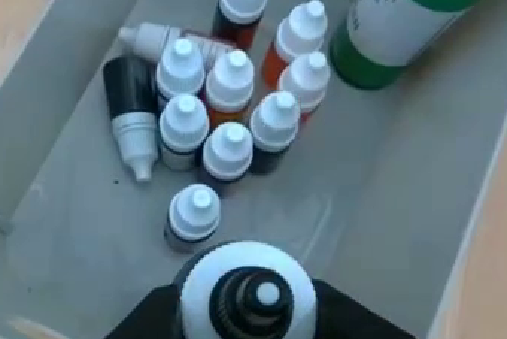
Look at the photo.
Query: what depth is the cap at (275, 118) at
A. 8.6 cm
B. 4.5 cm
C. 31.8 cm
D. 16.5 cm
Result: D
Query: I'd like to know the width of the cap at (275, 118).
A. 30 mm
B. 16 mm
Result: B
